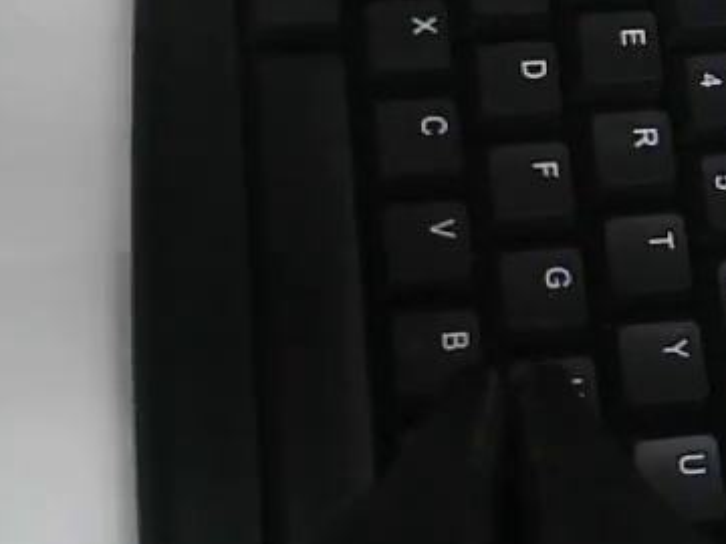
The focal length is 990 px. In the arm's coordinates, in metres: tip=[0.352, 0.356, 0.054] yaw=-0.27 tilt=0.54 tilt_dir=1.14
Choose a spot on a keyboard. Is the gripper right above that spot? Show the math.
Keyboard: pixel (527, 71)
Spot straight below the gripper: (474, 464)
Offset right in the picture ≈ 0.008 m
Offset up in the picture ≈ 0.069 m
Picture right, in the arm's axes = (cos(yaw), sin(yaw)) = (cos(-0.27), sin(-0.27)) = (0.964, -0.267)
Picture up, in the arm's axes = (-sin(yaw), cos(yaw)) = (0.267, 0.964)
Move = offset right * picture right + offset up * picture up = 0.008 * (0.964, -0.267) + 0.069 * (0.267, 0.964) = (0.026, 0.064) m
Target = tip + move = (0.352, 0.356) + (0.026, 0.064) = (0.378, 0.420) m
Length of the move = sqrt(0.026^2 + 0.064^2) = 0.069 m
Lined up (within 0.02 m)? 0.069 >= 0.02, so no
